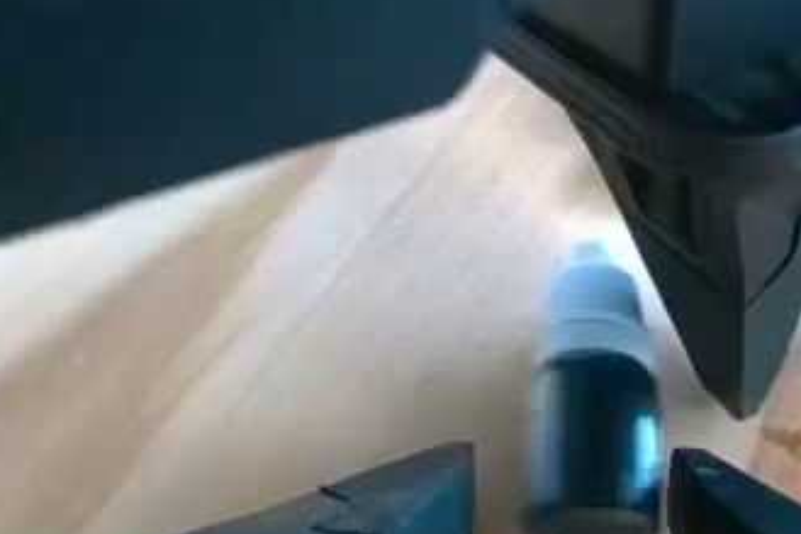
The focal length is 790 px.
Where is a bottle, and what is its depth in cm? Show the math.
Location: (597, 435)
Edges: (533, 395), (657, 401)
Apparent span = √((657 - 533)² + (401 - 395)²) = 124 px
Actual span ≈ 1.6 cm
Distance from the camera = focal length · actual span / apparent span = 790 · 1.6 / 124 = 10.2 cm
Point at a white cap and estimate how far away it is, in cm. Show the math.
Location: (592, 301)
Edges: (547, 300), (641, 307)
Apparent span = √((641 - 547)² + (307 - 300)²) = 94 px
Actual span ≈ 1.4 cm
Distance from the camera = focal length · actual span / apparent span = 790 · 1.4 / 94 = 11.8 cm
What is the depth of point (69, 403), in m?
0.108
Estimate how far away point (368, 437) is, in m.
0.113
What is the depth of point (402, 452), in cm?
11.3
